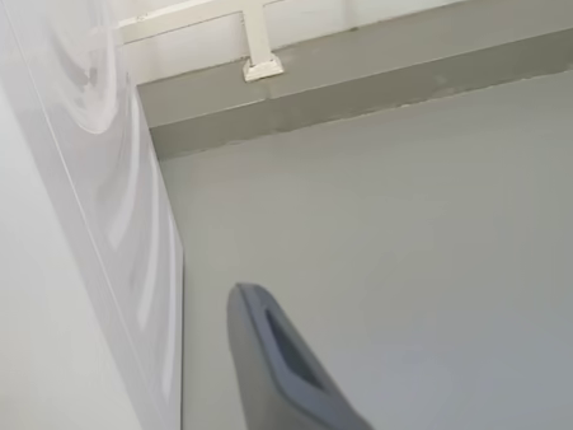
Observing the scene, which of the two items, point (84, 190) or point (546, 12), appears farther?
point (546, 12)

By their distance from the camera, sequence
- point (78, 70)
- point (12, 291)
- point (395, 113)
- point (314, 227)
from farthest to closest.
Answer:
point (395, 113) > point (314, 227) > point (78, 70) > point (12, 291)

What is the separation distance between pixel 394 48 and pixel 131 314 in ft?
2.597

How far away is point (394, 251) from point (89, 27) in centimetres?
45.9

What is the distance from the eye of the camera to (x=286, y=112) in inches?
43.52

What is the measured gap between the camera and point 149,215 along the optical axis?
0.660 metres

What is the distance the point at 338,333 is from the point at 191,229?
298 millimetres

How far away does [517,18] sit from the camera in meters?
1.155

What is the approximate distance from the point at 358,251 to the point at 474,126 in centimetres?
32.3

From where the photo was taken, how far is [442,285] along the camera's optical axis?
763 mm

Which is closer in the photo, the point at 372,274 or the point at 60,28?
the point at 60,28

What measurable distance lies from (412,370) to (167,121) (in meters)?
0.595

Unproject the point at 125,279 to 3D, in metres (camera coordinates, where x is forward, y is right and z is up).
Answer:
(0.510, -0.129, -0.053)

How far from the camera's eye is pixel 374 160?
0.999 metres

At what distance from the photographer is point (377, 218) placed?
888 mm

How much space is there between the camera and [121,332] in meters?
0.473

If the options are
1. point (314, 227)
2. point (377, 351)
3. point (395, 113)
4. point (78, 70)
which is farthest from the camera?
point (395, 113)

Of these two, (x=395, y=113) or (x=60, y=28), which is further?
(x=395, y=113)

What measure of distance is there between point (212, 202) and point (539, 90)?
52.1cm

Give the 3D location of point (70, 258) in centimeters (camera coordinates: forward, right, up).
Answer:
(38.7, -13.5, -2.9)

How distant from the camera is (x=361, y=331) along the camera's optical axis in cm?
72.3

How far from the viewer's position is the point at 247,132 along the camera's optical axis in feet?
3.650

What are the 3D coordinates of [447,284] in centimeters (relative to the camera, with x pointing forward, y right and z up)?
(76.6, 16.6, -7.3)
